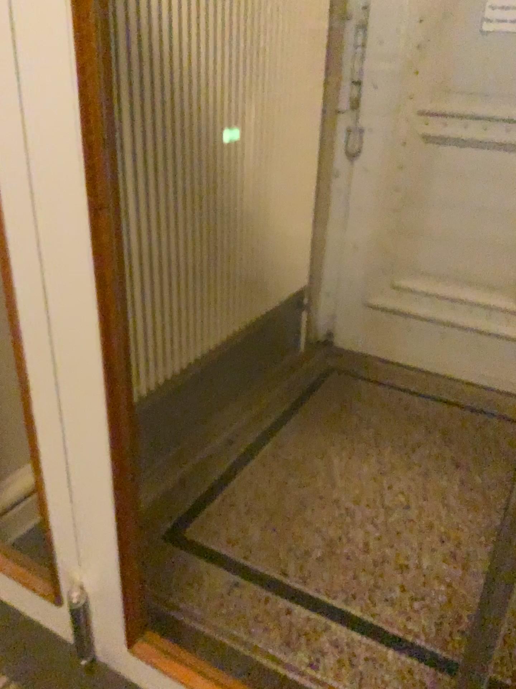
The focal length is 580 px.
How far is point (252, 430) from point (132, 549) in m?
1.50

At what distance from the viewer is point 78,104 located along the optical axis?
0.70 m

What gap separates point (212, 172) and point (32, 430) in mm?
1243

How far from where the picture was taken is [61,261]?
811mm

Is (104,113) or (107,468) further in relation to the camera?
(107,468)

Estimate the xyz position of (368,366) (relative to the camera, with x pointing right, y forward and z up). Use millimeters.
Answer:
(582, 3049, -152)

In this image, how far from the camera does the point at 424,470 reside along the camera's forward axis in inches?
90.5

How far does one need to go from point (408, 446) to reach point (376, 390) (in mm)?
474

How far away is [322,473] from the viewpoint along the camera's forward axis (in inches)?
89.1

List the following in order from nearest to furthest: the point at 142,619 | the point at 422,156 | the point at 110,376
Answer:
the point at 110,376, the point at 142,619, the point at 422,156

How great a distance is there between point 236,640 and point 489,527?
0.99 m

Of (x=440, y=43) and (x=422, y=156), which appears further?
(x=422, y=156)

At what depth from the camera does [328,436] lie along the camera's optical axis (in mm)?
2500

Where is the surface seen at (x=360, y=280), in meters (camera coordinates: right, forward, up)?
(0.55, 3.09, 0.30)

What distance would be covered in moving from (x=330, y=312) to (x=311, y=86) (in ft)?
3.86

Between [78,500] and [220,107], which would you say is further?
[220,107]

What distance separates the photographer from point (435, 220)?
9.26 feet

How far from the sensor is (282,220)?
2.60 metres

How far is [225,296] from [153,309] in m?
0.51

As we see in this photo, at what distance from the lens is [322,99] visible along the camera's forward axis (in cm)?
265

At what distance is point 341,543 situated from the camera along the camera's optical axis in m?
1.93

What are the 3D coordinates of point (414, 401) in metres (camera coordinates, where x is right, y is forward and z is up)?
(0.75, 2.80, -0.31)

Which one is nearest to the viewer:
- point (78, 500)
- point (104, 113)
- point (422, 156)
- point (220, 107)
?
point (104, 113)
